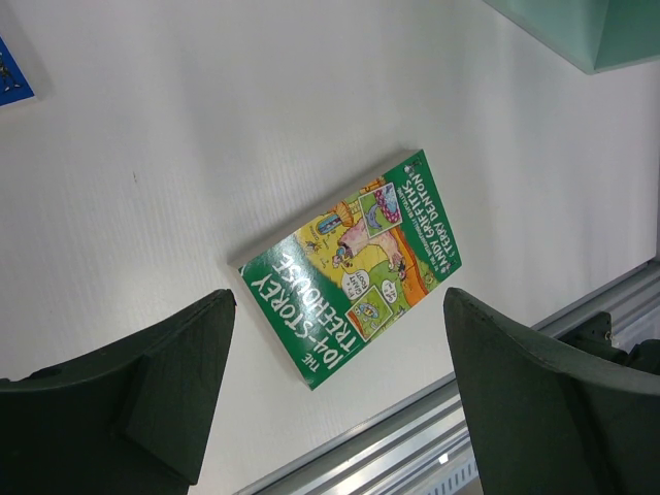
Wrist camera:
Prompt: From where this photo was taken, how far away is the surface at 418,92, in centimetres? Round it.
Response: It's about 38 centimetres away.

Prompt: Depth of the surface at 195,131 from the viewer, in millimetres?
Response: Estimated at 288 millimetres.

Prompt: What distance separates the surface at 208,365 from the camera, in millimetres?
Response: It's about 121 millimetres away.

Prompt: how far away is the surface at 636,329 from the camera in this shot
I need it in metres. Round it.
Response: Roughly 0.68 metres from the viewpoint.

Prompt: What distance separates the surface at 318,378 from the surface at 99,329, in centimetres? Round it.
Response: ~17 centimetres

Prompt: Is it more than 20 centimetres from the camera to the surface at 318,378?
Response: yep

